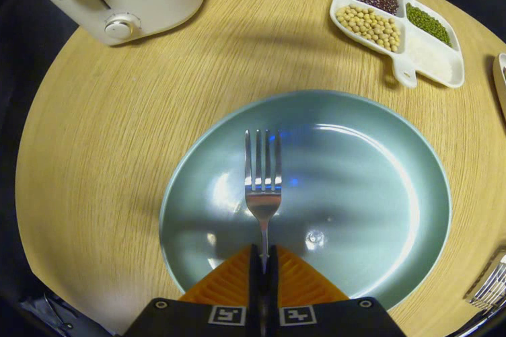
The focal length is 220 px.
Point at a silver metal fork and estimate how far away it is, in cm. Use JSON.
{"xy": [262, 185], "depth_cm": 14.8}
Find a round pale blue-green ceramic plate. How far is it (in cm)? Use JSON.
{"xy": [360, 220], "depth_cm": 15.0}
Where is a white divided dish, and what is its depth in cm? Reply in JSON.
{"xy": [423, 55], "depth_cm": 15.8}
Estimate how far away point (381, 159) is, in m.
0.150
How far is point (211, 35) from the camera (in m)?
0.181
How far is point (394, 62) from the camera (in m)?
0.149
